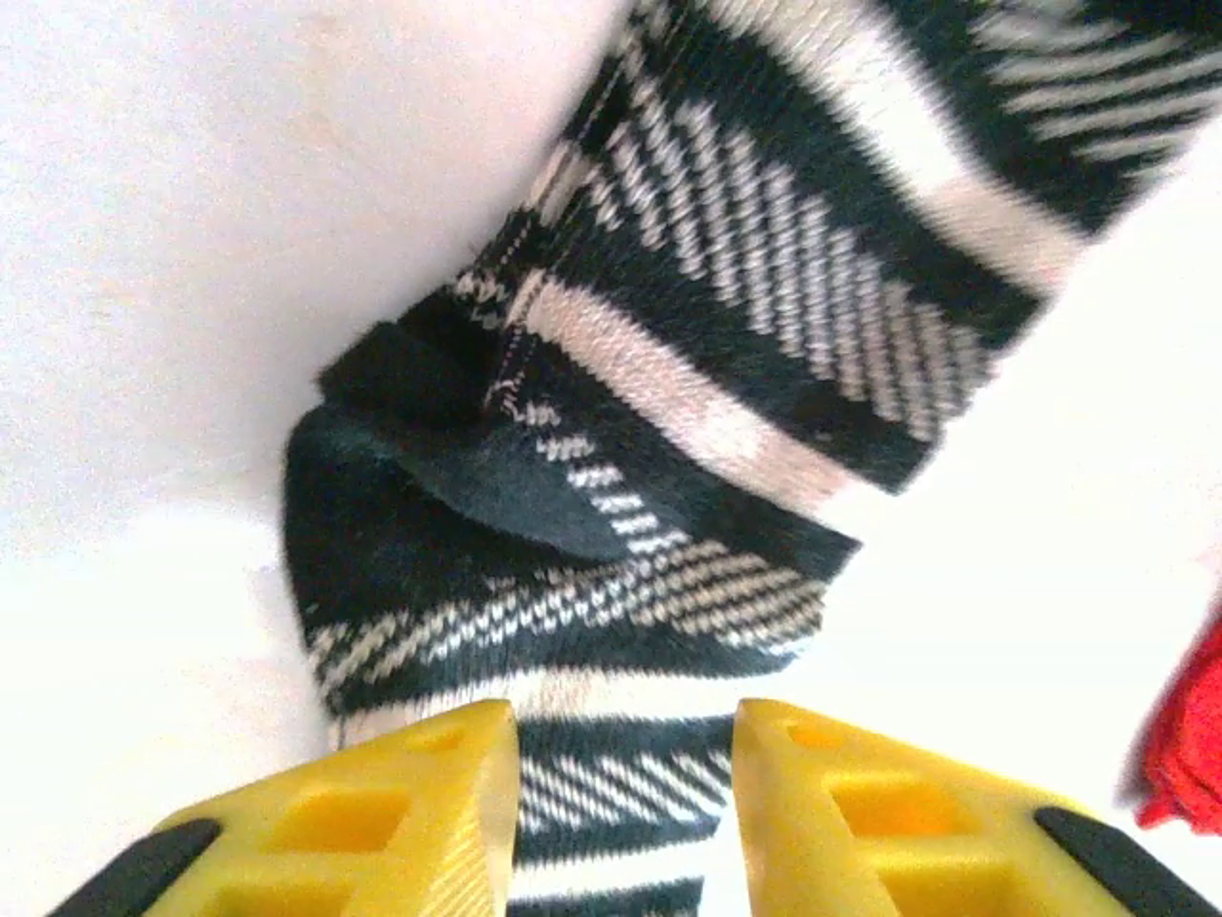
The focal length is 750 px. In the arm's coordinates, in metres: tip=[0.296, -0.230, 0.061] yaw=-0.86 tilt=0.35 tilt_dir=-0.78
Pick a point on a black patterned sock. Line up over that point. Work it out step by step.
Black patterned sock: pixel (583, 486)
Going straight down, the gripper lands at: (542, 575)
Error right in the image ≈ 0.007 m
Error up in the image ≈ 0.017 m
Image right, in the arm's axes = (cos(yaw), sin(yaw)) = (cos(-0.86), sin(-0.86)) = (0.652, -0.758)
Image up, in the arm's axes = (-sin(yaw), cos(yaw)) = (0.758, 0.652)
Move = error right × image right + error up × image up = 0.007 × (0.652, -0.758) + 0.017 × (0.758, 0.652) = (0.017, 0.006) m
Target = tip + move = (0.296, -0.230) + (0.017, 0.006) = (0.313, -0.224) m
Length of the move = √(0.017² + 0.006²) = 0.018 m
Lined up to begin with (within 0.02 m)? 0.018 < 0.02, so yes
